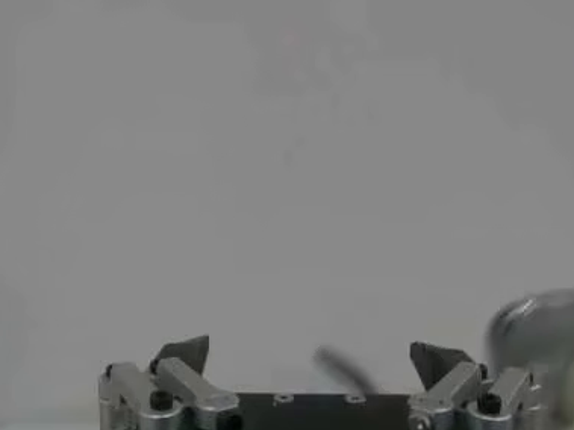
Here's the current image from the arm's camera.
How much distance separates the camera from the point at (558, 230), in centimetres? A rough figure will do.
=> 48 centimetres
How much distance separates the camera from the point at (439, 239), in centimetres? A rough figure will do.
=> 47 centimetres
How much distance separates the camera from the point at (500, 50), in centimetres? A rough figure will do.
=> 42 centimetres
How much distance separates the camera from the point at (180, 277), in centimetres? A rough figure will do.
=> 45 centimetres
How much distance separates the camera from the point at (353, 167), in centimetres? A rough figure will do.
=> 44 centimetres
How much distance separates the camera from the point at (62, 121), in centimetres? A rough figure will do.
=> 40 centimetres
